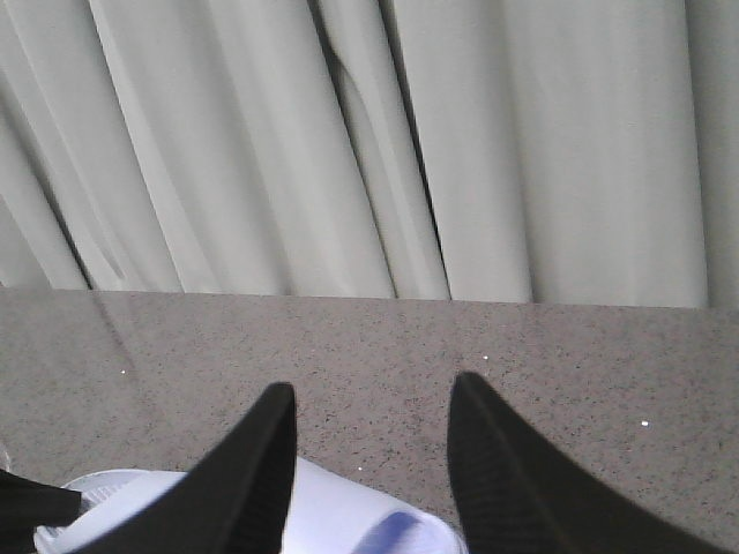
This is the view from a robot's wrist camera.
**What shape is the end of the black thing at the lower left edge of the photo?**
It narrows to a blunt point.

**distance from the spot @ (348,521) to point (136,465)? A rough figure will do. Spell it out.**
thirty-one centimetres

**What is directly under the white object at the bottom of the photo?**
The white object is on a speckled grey-brown surface.

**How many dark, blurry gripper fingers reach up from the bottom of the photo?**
There are two dark, blurry gripper fingers.

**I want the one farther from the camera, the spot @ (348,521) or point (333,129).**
point (333,129)

